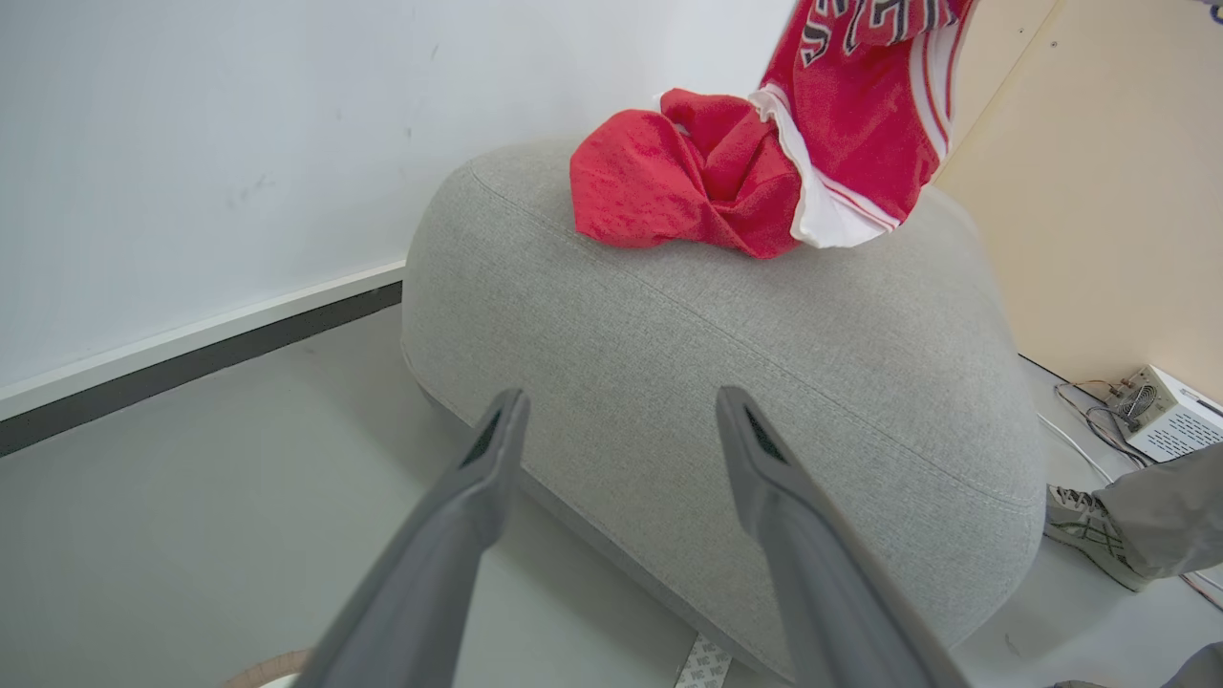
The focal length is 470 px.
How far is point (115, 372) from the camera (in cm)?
43.3
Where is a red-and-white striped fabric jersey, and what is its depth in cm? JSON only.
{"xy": [860, 123], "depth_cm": 30.7}
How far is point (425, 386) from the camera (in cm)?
47.1
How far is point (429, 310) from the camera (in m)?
0.42
